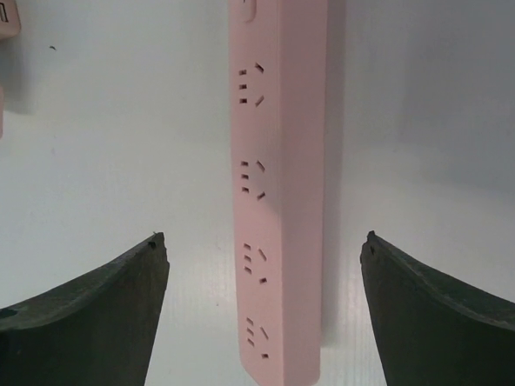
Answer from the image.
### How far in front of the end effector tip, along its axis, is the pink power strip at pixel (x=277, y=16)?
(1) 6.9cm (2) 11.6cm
(1) 6.9cm

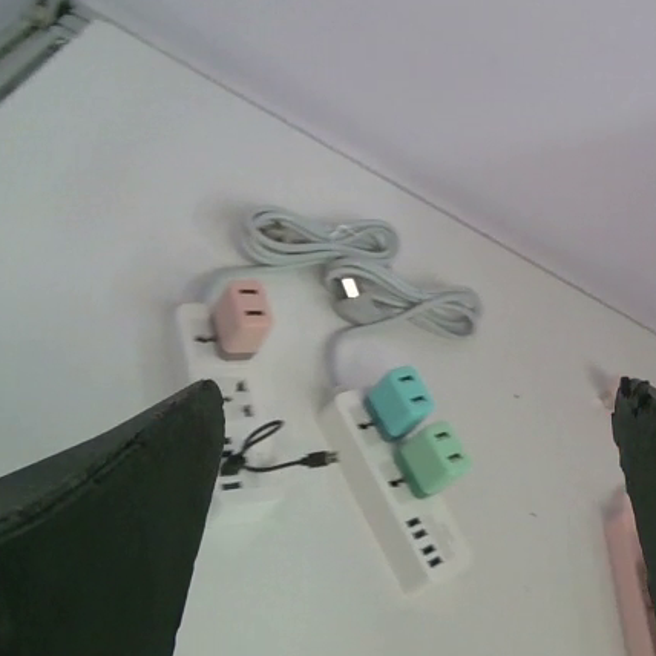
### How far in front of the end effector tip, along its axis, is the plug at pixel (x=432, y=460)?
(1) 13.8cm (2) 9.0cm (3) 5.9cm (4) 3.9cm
(1) 13.8cm

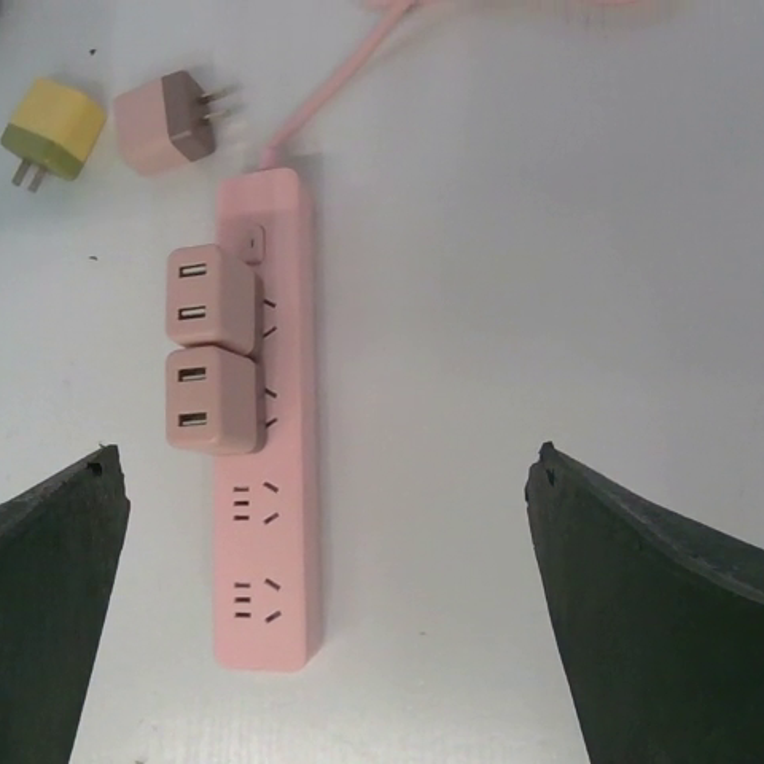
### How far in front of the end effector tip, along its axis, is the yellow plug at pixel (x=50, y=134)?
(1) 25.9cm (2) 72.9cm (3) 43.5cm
(1) 25.9cm

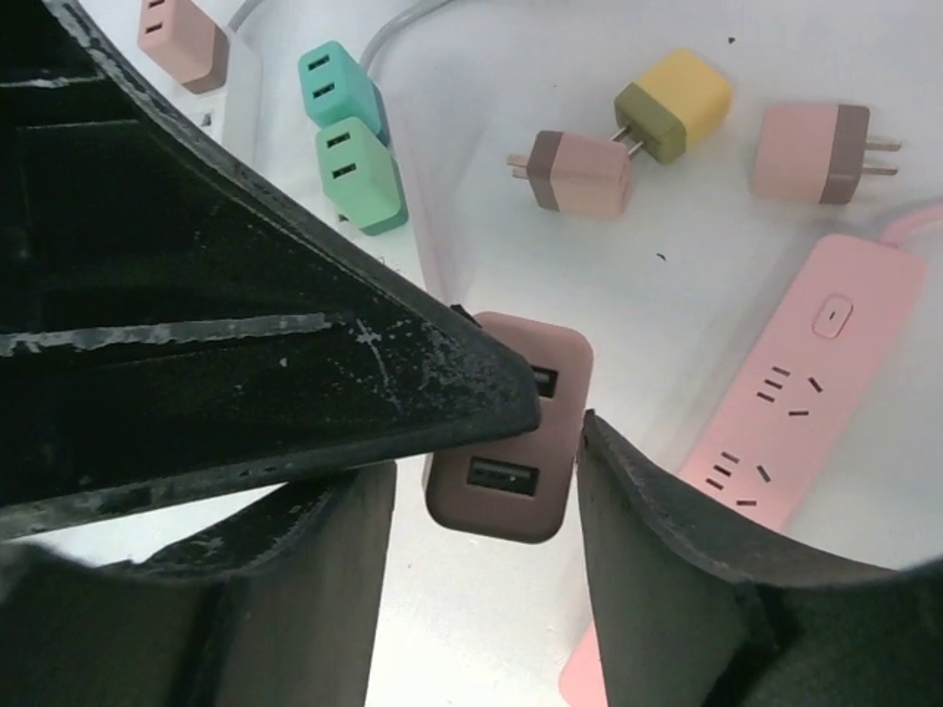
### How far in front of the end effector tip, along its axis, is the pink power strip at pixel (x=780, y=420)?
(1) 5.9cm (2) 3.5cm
(1) 5.9cm

